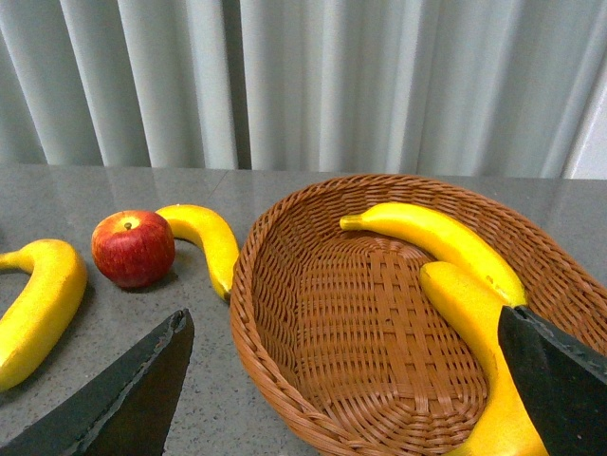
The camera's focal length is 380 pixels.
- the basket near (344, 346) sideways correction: right: 2.2 centimeters
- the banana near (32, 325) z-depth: 27.1 centimeters
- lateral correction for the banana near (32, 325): left
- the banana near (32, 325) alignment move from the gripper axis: left: 20.6 centimeters; down: 12.4 centimeters
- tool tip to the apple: 27.6 centimeters
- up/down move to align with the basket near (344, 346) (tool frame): down: 14.5 centimeters
